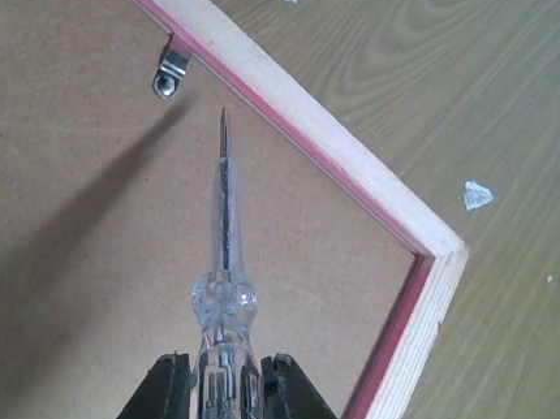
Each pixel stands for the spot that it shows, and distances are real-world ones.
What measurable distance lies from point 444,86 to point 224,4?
0.359ft

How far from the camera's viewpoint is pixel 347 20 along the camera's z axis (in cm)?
20.9

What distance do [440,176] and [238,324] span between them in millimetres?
151

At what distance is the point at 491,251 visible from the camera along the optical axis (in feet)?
0.780

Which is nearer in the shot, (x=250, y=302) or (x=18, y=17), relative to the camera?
(x=250, y=302)

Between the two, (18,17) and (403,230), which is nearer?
(18,17)

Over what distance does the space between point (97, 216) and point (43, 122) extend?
0.103 feet

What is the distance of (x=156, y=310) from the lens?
15.4 centimetres

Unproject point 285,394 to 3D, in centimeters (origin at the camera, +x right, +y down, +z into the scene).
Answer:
(0.1, 2.7, 7.4)

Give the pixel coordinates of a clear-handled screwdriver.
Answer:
(225, 238)

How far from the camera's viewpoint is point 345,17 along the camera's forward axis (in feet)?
0.685

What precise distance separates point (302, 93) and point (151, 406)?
0.142 meters

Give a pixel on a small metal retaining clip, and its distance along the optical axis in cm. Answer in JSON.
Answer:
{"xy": [172, 69], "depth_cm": 16.4}

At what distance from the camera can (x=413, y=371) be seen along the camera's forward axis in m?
0.202

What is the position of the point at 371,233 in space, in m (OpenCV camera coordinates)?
(0.035, 0.009, 0.203)

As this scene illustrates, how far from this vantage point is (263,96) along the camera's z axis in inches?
7.08

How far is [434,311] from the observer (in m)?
0.211

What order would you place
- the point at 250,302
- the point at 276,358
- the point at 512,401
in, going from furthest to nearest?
the point at 512,401, the point at 250,302, the point at 276,358

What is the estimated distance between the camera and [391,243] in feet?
0.679
